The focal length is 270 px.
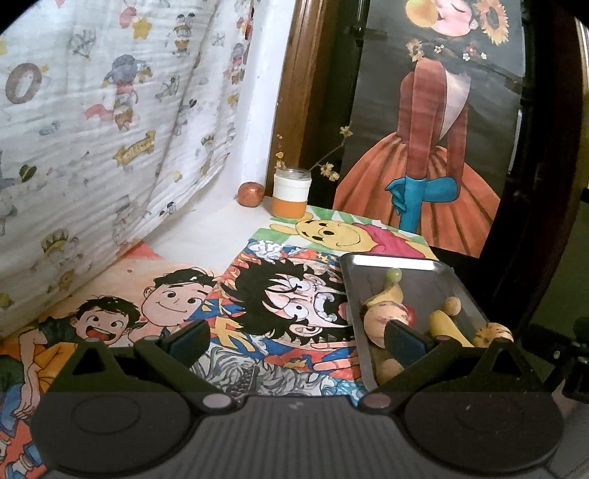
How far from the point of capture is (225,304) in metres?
0.303

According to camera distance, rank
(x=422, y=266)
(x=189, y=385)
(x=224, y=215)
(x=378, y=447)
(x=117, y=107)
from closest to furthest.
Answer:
1. (x=378, y=447)
2. (x=189, y=385)
3. (x=117, y=107)
4. (x=422, y=266)
5. (x=224, y=215)

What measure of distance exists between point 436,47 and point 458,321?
856 millimetres

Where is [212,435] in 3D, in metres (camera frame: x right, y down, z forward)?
(-0.017, 0.037, 0.046)

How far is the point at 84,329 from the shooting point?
0.208 meters

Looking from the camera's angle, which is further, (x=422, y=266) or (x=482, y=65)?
(x=482, y=65)

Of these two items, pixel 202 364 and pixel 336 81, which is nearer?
pixel 202 364

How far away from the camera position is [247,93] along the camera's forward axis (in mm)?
576

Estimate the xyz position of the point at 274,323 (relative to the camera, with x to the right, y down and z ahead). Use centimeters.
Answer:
(-2.5, 7.5, 29.2)

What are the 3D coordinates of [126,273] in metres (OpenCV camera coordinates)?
(-0.222, 0.025, 0.305)

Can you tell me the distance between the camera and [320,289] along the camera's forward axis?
0.372 m

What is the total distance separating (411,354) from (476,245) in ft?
3.205

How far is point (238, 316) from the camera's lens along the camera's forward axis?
290 millimetres

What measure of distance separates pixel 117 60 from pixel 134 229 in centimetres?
21.4

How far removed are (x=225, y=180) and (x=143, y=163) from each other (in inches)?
13.07

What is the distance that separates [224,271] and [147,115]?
0.757 feet

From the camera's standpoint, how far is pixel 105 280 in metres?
0.279

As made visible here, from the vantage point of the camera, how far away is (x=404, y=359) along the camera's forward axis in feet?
0.362

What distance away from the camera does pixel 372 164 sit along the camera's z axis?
0.827 m

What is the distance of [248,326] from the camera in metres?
0.278

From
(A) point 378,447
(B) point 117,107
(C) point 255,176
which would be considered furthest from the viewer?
(C) point 255,176

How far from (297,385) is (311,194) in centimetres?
76.4
